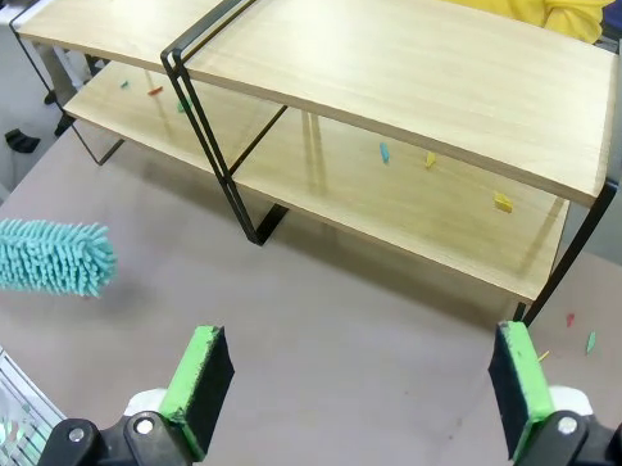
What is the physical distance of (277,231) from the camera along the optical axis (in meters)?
0.728

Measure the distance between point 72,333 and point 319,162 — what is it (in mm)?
488

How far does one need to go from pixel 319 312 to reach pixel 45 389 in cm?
46.2

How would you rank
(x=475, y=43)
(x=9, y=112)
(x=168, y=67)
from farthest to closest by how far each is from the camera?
(x=9, y=112) > (x=168, y=67) > (x=475, y=43)

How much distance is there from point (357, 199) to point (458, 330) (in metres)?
0.234

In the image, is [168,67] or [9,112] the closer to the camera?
[168,67]

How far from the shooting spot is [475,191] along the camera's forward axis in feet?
1.711

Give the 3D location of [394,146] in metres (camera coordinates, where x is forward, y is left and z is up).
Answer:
(0.576, -0.106, 0.109)

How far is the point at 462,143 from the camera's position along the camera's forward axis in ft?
1.096

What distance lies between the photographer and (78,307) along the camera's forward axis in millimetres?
704

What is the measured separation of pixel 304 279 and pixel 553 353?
37.1 centimetres

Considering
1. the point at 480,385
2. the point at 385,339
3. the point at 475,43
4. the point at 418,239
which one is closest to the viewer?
the point at 475,43

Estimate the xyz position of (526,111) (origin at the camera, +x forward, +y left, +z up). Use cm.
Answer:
(34.3, -17.7, 10.0)

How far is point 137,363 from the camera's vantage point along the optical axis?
0.640 metres

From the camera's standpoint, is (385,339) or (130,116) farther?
(130,116)

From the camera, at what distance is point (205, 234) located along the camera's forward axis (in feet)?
2.441

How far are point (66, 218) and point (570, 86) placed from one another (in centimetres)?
84.8

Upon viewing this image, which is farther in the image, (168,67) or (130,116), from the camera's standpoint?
(130,116)

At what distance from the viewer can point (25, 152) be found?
219.5cm

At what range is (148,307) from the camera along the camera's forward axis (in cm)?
68.8

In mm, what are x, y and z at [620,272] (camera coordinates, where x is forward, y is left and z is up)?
(595, -470, -66)

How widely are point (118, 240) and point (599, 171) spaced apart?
725 mm

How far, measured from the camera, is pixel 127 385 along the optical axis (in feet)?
2.041
